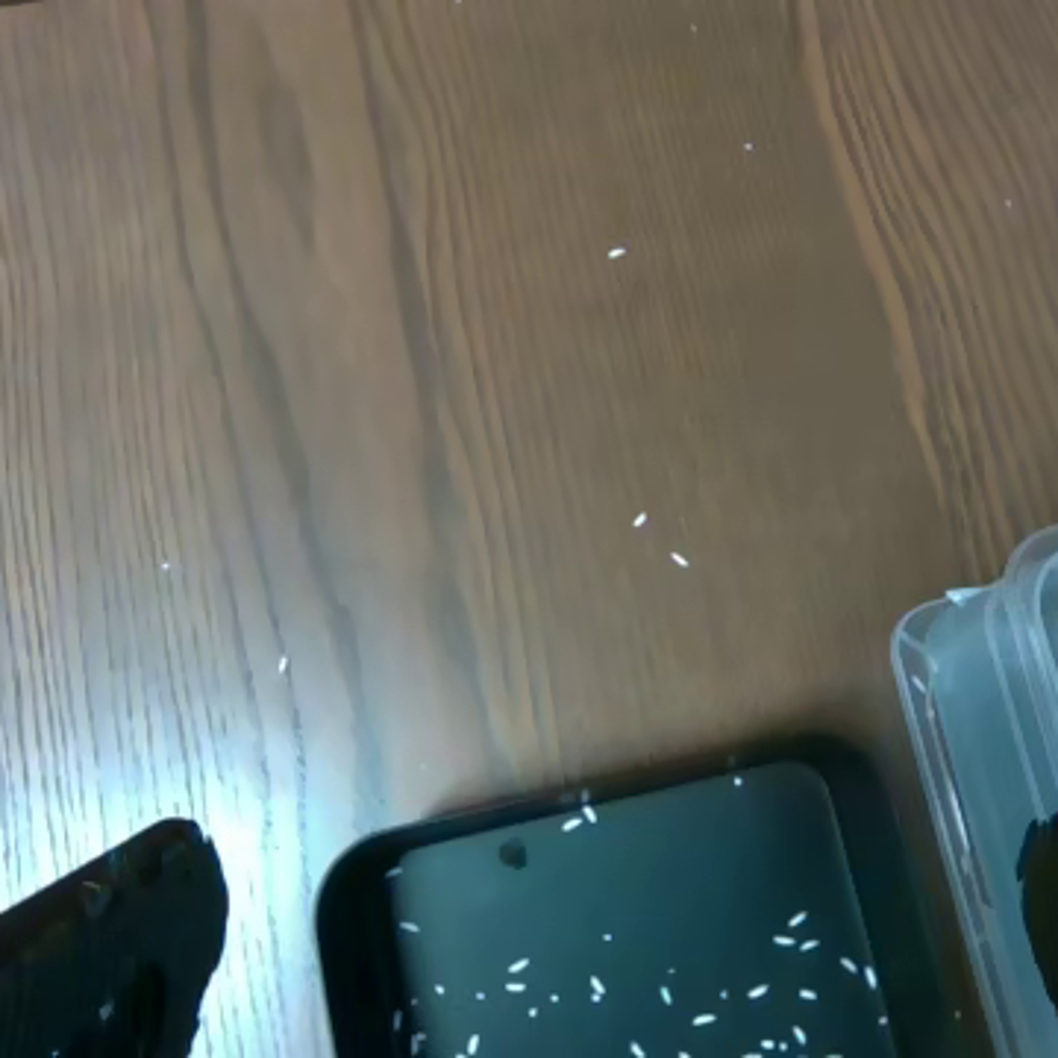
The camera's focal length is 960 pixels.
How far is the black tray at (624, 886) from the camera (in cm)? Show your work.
True span ≈ 20.7 cm
Opposite edges: (318, 897), (915, 897)
Span in pixels = 915 - 318 = 597 px
Depth = focal length * true span / span in pixels = 960 * 20.7 / 597 = 33.3 cm
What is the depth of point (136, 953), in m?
0.08
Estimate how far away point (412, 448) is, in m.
0.36
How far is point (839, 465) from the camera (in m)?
0.37
